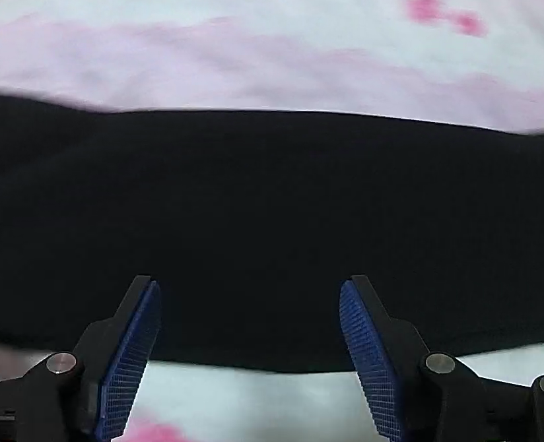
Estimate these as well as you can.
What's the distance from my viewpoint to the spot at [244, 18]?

Somewhere near 42.2 centimeters.

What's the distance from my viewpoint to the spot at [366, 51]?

Somewhere near 40.0 centimeters.

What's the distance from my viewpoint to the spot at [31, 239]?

Somewhere near 34.4 centimeters.

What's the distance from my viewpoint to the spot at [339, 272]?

Somewhere near 31.7 centimeters.

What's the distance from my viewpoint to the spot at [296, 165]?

Somewhere near 35.2 centimeters.

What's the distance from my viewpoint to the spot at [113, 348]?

Somewhere near 8.4 centimeters.

